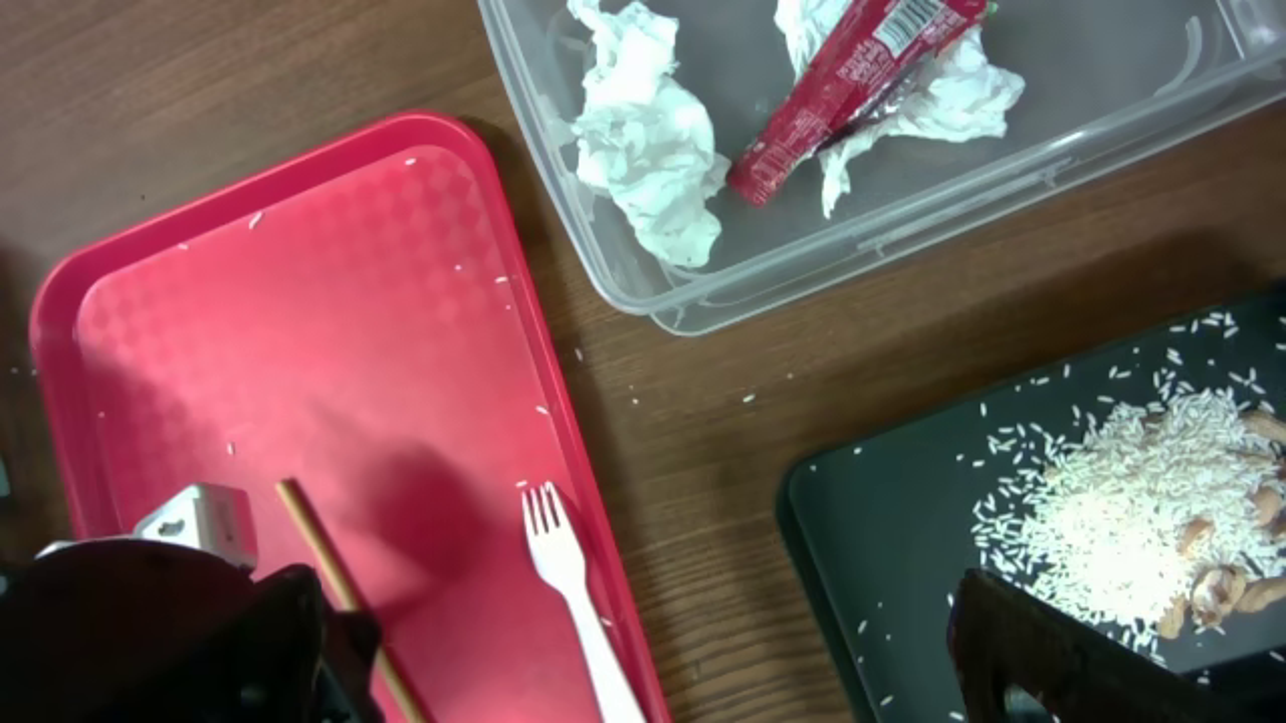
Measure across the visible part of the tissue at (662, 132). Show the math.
Actual span ~ 6.3 cm
Edges: (575, 134), (712, 132)
Span in pixels = sqrt((712 - 575)**2 + (134 - 132)**2) = 137 px
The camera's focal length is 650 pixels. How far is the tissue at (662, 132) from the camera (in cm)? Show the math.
Distance from the camera = focal length * actual span / span in pixels = 650 * 6.3 / 137 = 29.9 cm
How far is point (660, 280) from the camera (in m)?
0.329
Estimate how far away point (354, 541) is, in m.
0.355
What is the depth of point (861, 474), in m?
0.316
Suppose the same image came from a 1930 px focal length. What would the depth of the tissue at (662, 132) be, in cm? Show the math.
Distance from the camera = focal length * actual span / span in pixels = 1930 * 6.3 / 137 = 88.8 cm
